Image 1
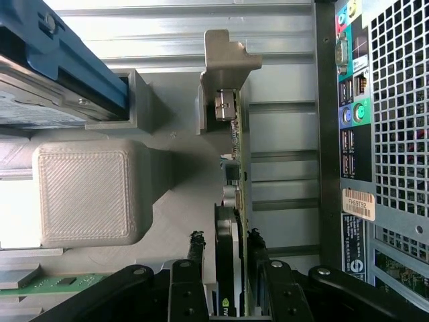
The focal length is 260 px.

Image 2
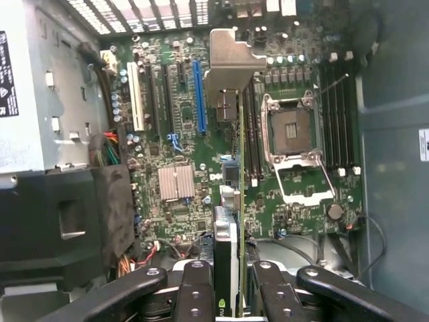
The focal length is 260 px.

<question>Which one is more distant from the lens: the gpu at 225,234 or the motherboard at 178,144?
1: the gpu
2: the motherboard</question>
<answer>2: the motherboard</answer>
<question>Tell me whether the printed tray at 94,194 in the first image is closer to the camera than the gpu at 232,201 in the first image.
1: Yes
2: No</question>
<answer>1: Yes</answer>
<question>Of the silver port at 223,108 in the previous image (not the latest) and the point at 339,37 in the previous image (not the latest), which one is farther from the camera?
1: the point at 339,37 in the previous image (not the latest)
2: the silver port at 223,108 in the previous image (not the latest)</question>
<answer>1: the point at 339,37 in the previous image (not the latest)</answer>
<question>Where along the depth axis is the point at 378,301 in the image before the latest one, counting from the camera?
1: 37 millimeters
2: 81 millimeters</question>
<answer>2: 81 millimeters</answer>
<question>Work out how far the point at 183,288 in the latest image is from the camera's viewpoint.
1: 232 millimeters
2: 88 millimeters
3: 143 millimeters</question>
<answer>2: 88 millimeters</answer>
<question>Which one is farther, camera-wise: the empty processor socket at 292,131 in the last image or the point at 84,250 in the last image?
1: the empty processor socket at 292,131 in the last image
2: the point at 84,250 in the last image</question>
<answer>1: the empty processor socket at 292,131 in the last image</answer>
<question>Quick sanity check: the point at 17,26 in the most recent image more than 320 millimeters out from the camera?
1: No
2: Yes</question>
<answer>1: No</answer>
